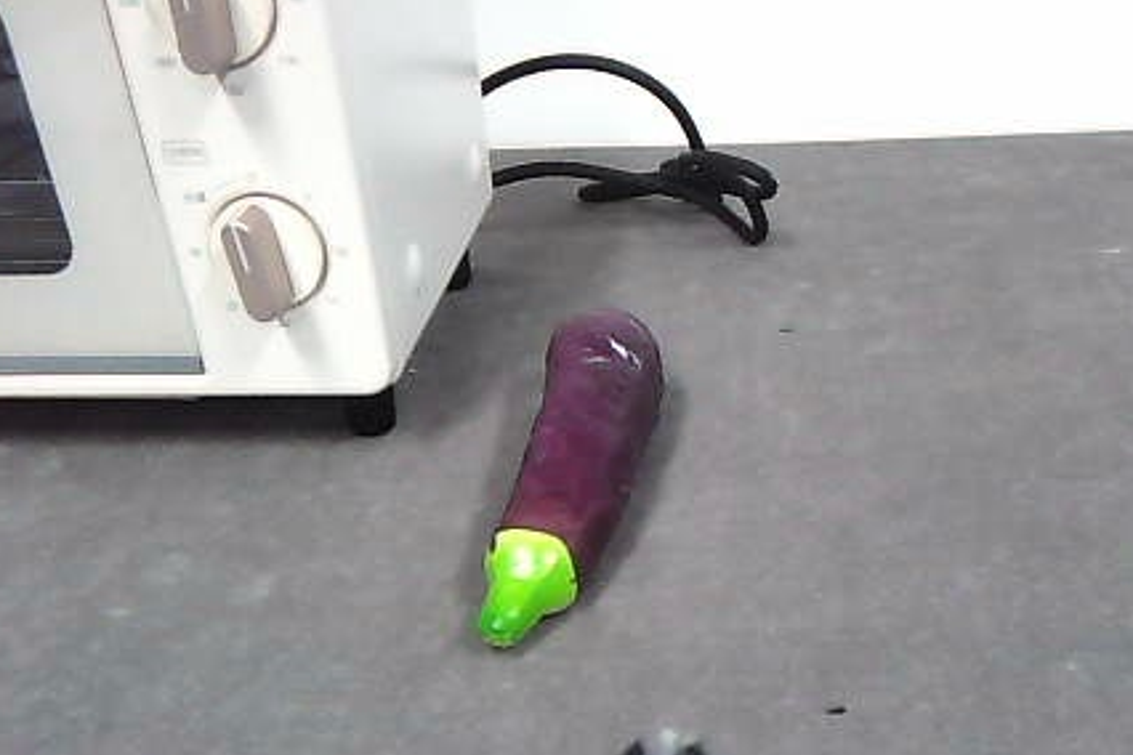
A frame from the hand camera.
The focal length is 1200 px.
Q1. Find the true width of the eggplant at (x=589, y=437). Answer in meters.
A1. Probably around 0.035 meters.

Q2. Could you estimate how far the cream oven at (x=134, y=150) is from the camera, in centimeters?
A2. About 37.1 centimeters.

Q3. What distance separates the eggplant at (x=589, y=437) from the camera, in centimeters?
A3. It's roughly 37.5 centimeters from the lens.

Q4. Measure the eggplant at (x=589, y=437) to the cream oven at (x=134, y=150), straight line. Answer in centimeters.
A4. Somewhere around 16.5 centimeters.

